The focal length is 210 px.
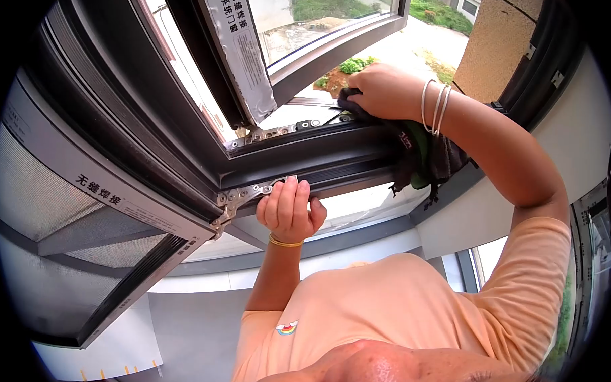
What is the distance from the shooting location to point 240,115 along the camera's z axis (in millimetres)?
278

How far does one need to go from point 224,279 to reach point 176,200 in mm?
1019

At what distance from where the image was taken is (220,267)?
101.8cm

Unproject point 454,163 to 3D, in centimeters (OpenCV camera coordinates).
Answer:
(23.6, -4.3, 26.2)

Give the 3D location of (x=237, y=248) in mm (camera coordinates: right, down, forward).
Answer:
(-341, 288, 970)

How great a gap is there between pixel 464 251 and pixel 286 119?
1.165 meters

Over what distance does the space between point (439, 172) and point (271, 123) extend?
17.76 inches

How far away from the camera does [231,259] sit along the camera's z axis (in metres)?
1.007

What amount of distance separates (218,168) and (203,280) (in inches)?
39.68

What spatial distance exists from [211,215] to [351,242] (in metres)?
0.883

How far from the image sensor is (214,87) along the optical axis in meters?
0.223

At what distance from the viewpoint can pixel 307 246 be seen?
3.338ft

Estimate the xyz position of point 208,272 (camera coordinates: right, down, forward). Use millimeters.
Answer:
(-554, 464, 1018)

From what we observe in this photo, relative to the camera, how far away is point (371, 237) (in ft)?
3.327

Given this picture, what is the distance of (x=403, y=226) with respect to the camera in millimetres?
1015

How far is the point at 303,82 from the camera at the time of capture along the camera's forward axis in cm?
30.2

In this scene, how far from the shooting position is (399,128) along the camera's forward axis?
0.232 m
